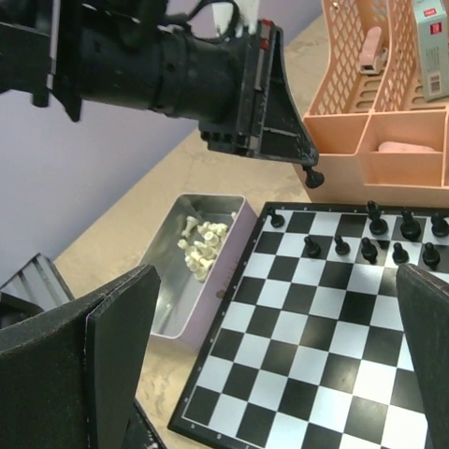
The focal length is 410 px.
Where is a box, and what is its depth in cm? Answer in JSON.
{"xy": [426, 23], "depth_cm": 45.7}
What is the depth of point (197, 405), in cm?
39.7
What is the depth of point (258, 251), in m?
0.482
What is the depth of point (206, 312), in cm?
44.1
